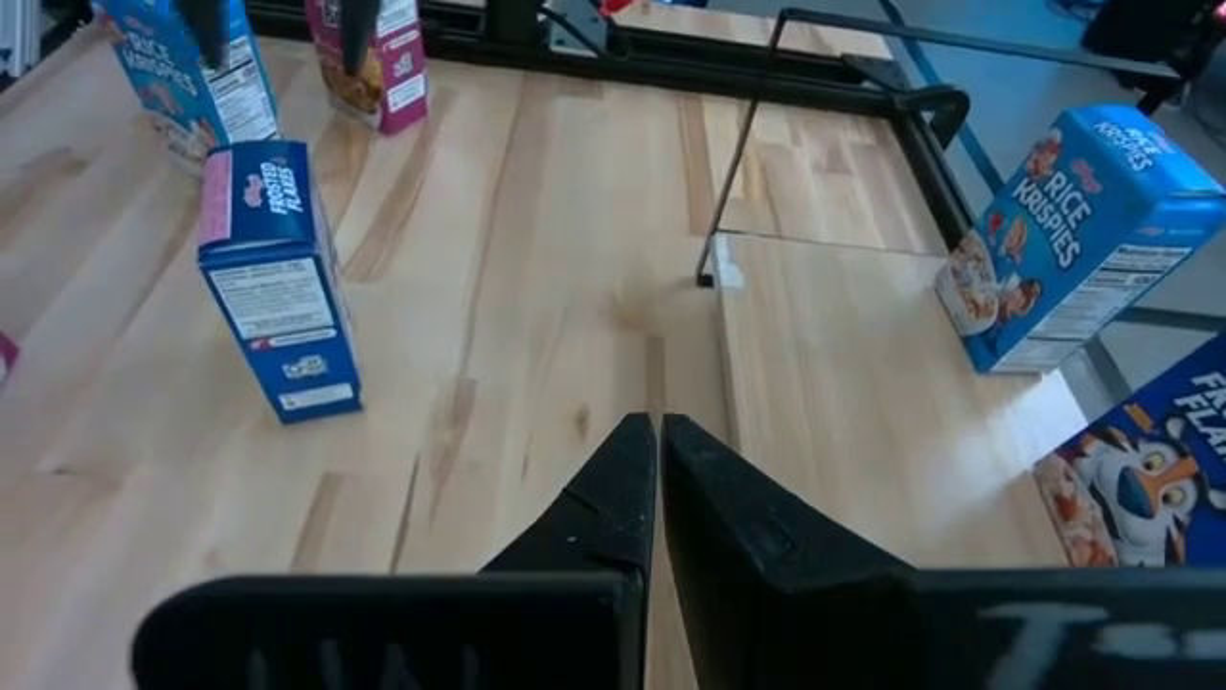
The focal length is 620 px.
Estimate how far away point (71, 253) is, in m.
0.37
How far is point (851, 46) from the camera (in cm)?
68.3
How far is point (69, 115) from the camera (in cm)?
45.3
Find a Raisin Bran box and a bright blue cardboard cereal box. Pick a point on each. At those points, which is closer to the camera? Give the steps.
Raisin Bran box: at (380, 94), depth ≈ 45.5 cm
Bright blue cardboard cereal box: at (1108, 207), depth ≈ 26.5 cm
Compare the depths: 26.5 < 45.5
Answer: bright blue cardboard cereal box
